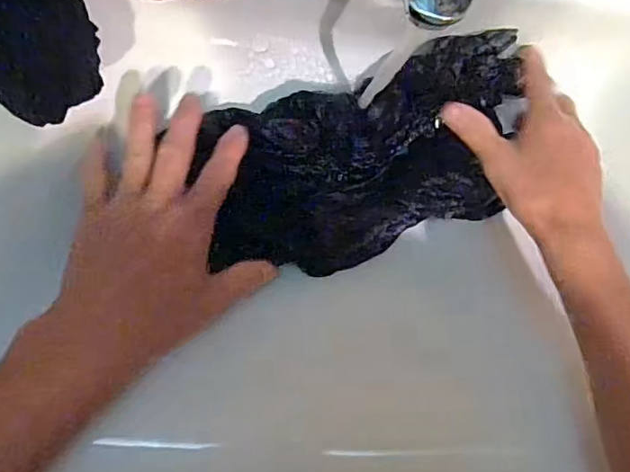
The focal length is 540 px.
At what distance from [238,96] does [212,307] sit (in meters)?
0.169

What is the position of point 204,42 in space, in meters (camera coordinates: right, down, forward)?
(-0.081, -0.145, 0.394)

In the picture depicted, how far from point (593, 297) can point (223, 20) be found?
0.315 meters

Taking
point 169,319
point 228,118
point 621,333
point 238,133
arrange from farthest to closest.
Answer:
point 228,118
point 238,133
point 169,319
point 621,333

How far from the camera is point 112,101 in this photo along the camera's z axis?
365mm

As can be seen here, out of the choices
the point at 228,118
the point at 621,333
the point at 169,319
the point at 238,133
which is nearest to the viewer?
the point at 621,333

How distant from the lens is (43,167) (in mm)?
333

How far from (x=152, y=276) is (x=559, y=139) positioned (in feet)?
0.861

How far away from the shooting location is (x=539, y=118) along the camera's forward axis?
0.338 meters

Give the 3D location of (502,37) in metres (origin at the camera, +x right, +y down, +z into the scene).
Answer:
(0.132, -0.140, 0.355)

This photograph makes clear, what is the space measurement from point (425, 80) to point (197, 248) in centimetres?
20.7

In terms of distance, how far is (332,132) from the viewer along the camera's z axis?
39.9 cm

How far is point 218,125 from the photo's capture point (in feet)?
1.247

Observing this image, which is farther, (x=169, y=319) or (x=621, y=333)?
(x=169, y=319)

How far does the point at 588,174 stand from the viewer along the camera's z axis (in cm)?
32.3

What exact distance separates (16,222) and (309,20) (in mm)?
245

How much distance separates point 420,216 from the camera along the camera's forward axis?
1.278ft

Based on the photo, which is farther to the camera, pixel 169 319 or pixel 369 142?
pixel 369 142

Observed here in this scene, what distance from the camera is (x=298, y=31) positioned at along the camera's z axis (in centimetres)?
40.8

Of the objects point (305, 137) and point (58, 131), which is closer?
point (58, 131)

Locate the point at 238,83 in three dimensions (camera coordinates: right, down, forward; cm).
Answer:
(-5.9, -11.9, 40.9)

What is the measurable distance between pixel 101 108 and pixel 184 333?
0.159m

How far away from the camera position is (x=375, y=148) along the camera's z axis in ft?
1.321
